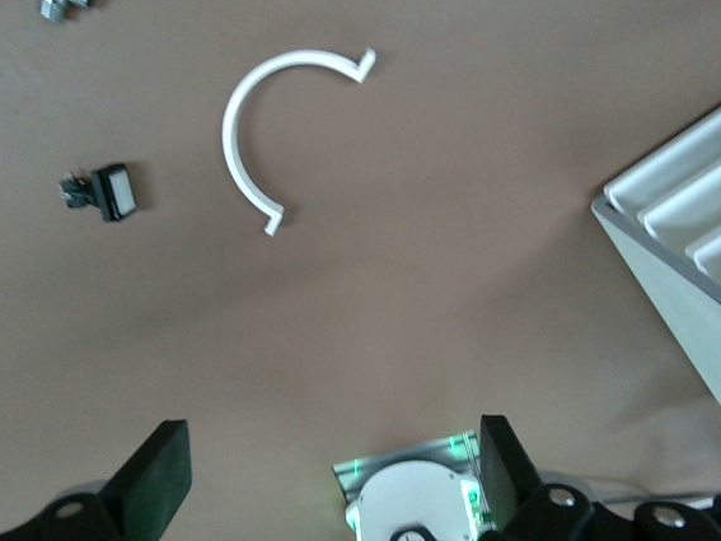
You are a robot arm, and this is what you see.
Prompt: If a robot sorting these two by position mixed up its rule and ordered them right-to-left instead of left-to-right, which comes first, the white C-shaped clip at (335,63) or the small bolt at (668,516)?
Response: the small bolt

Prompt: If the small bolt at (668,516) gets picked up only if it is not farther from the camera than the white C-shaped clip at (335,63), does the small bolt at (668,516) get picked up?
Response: yes

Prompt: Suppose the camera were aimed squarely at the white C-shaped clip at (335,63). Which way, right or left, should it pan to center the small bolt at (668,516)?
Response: right

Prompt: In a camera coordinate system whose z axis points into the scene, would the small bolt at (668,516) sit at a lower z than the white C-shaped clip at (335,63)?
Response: yes

